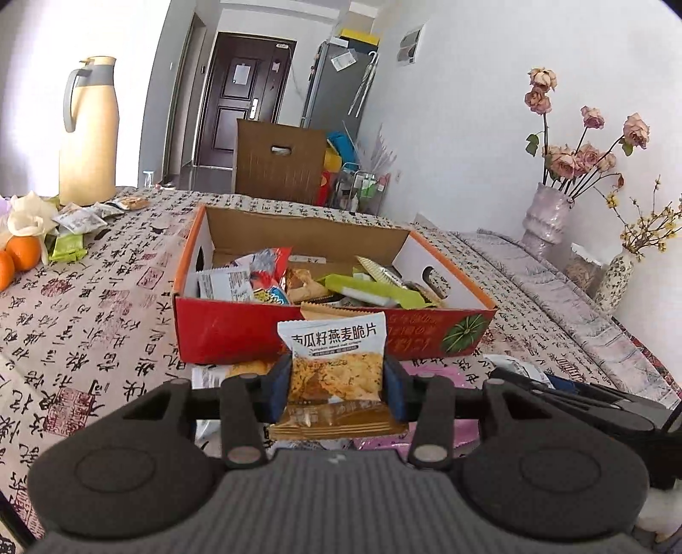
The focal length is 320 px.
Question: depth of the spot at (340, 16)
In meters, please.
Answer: 3.161

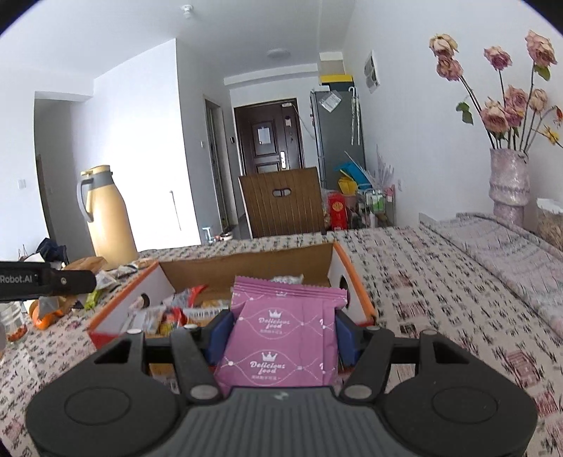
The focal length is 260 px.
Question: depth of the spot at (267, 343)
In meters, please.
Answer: 0.117

